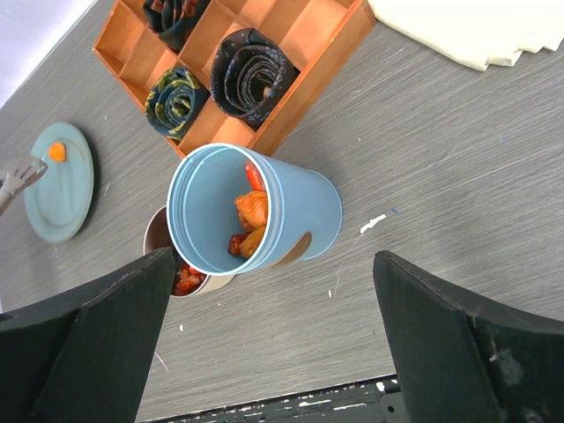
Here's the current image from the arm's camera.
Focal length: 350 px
Relative distance to fingertips: is the cream cloth located at <477, 31> or the light-blue cylinder located at <307, 216> closer? Answer: The closer one is the light-blue cylinder.
